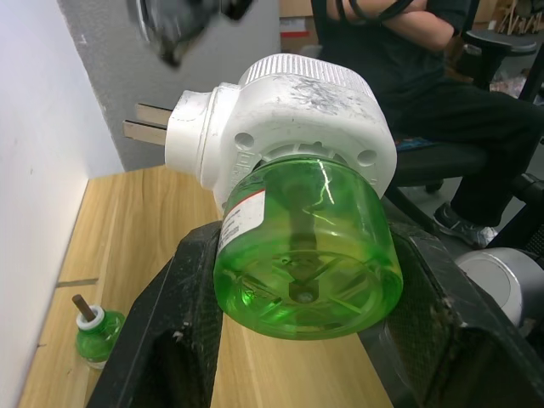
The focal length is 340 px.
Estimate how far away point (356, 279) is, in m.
0.068
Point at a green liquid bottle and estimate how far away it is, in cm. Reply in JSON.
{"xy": [307, 269], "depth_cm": 6.7}
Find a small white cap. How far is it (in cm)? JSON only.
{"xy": [83, 325], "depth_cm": 27.4}
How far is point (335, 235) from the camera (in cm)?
6.3
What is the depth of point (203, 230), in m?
0.083
